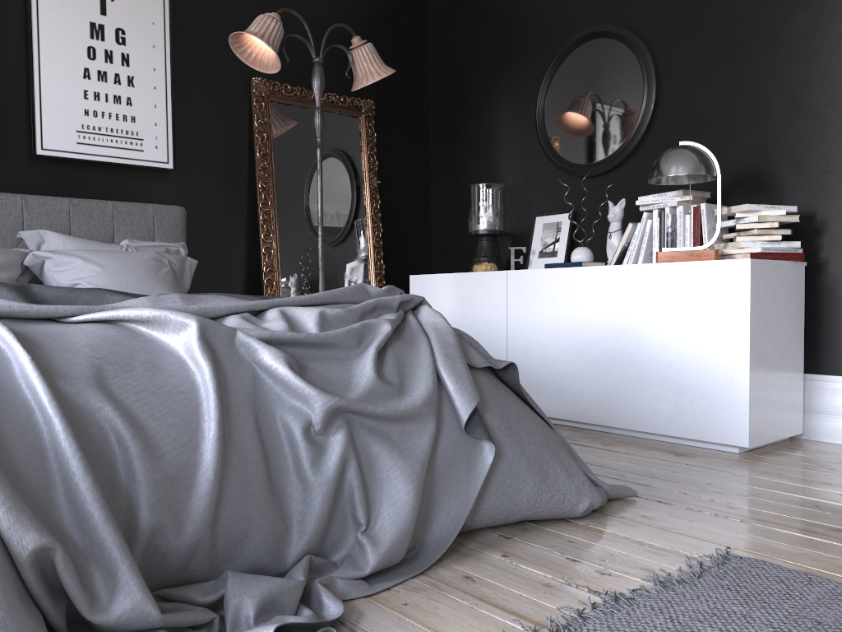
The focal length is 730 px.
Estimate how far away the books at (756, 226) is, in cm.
358.1
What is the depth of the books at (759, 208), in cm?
357.2
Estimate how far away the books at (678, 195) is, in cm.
396.1
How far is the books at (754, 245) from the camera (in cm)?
358.2
